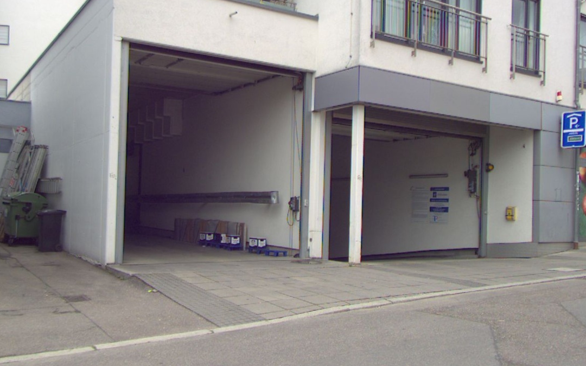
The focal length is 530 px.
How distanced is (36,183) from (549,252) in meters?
15.1

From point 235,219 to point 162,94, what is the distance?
20.2 feet

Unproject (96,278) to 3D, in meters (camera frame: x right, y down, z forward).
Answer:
(-3.48, 1.64, 9.10)

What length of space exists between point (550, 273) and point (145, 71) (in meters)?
10.8

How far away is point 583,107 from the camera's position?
16.7 m

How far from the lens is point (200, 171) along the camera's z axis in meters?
18.3

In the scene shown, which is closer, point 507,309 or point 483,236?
point 507,309

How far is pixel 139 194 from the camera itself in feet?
70.2

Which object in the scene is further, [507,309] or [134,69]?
[134,69]

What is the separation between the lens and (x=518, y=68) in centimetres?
1646

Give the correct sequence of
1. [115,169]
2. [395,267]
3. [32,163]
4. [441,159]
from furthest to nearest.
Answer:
1. [441,159]
2. [32,163]
3. [395,267]
4. [115,169]

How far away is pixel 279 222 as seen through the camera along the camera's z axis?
47.7 feet

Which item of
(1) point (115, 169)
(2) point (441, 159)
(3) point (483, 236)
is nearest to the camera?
(1) point (115, 169)

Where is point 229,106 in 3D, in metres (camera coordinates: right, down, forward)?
(-2.05, -2.36, 16.93)

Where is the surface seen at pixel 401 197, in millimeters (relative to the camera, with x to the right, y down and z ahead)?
(3871, 527, 20342)

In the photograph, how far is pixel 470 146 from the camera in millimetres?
18155

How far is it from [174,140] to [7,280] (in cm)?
1229

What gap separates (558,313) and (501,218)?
10207mm

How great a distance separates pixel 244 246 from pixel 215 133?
4.09m

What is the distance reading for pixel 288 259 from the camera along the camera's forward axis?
40.6ft

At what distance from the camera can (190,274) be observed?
30.7 feet

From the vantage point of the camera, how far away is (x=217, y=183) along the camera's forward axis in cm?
1737
